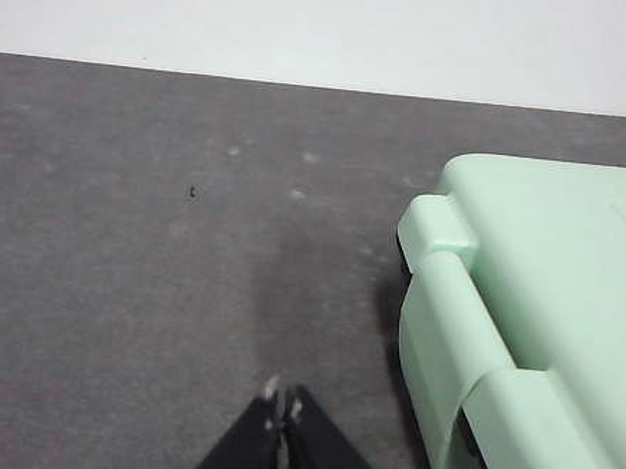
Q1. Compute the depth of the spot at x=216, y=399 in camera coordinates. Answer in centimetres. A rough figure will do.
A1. approx. 29 centimetres

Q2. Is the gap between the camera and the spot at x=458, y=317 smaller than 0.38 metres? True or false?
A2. true

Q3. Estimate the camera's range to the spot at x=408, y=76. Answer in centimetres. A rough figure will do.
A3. approx. 72 centimetres

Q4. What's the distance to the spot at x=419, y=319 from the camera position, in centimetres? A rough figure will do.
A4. approx. 28 centimetres

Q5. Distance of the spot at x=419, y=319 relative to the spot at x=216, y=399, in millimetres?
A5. approx. 98 millimetres

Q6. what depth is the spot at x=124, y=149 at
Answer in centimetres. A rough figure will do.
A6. approx. 50 centimetres

